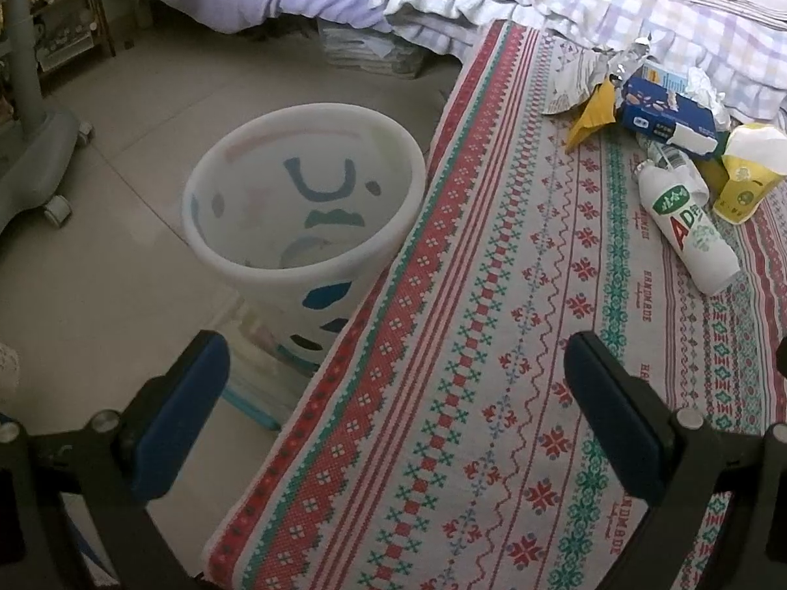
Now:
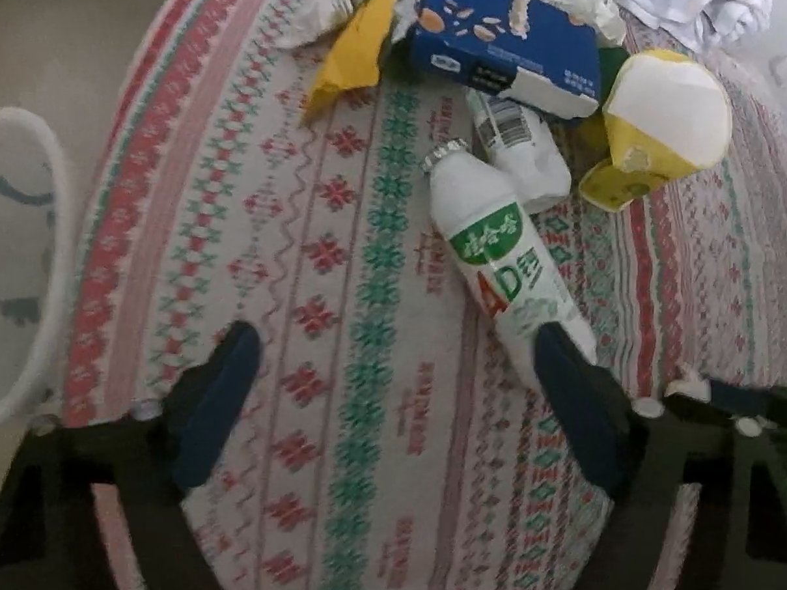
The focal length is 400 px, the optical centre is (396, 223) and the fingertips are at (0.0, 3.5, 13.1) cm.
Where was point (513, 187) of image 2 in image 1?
[680, 186]
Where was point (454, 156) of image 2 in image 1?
[650, 166]
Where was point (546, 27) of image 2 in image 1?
[686, 106]
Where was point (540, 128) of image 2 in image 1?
[689, 162]
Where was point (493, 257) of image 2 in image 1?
[677, 207]
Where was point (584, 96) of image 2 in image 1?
[709, 138]
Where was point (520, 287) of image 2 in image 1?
[694, 220]
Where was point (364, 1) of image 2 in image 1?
[595, 90]
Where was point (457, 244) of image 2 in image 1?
[657, 206]
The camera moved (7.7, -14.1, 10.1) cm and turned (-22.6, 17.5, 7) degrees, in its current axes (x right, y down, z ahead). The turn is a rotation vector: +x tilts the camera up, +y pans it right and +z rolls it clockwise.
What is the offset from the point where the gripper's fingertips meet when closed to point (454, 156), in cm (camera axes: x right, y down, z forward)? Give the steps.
In image 1: (650, 166)
Lens distortion: too large to triangulate
Depth ≈ 16.7 cm
Right of the camera = (x − centre x) × depth / focal length = (454 − 396) × 16.7 / 400 = 2.4 cm
Down from the camera = (y − centre y) × depth / focal length = (156 − 223) × 16.7 / 400 = -2.8 cm
From the fingertips = (right, down, depth) − fingertips = (2.4, -2.8, 16.7) − (0.0, 3.5, 13.1) = (2.4, -6.3, 3.6) cm
Would closing now pinch that exact spot? no
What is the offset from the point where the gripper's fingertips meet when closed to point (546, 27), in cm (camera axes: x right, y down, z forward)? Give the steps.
In image 1: (686, 106)
Lens distortion: too large to triangulate
Depth ≈ 16.9 cm
Right of the camera ≈ 7.3 cm
Down from the camera ≈ -9.6 cm
From the fingertips = (right, down, depth) − fingertips = (7.3, -9.6, 16.9) − (0.0, 3.5, 13.1) = (7.3, -13.1, 3.8) cm
Would closing now pinch that exact spot? no
